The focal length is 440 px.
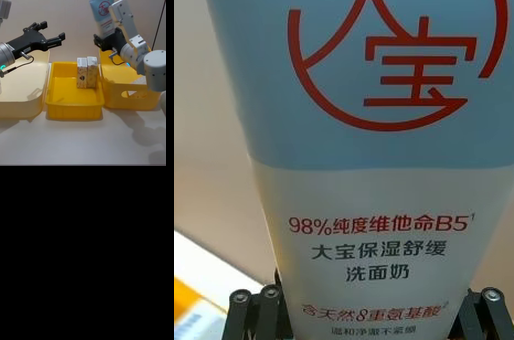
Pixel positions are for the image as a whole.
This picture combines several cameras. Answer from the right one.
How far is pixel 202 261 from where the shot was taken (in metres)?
0.44

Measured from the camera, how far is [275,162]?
9.4 centimetres

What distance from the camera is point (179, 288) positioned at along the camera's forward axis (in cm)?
30.6

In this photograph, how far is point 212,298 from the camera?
407 millimetres

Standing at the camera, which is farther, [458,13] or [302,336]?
[302,336]

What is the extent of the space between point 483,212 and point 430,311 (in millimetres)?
36

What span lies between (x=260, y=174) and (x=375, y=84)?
0.04 m

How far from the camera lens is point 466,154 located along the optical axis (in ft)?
0.30

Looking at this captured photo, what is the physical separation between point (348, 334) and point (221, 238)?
1.122 ft

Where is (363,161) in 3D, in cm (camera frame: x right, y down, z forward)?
(0.4, -0.2, 9.2)

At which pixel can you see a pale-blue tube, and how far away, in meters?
(407, 129), 0.088 meters

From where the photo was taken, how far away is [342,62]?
79 millimetres

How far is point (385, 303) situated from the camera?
117 millimetres

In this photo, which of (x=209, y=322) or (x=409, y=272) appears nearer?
(x=409, y=272)

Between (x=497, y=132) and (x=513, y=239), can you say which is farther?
(x=513, y=239)

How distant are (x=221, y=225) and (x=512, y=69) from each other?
0.39 metres

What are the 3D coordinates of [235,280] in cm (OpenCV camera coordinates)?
(-10.8, 11.0, 42.8)

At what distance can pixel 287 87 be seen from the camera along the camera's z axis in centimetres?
8.3
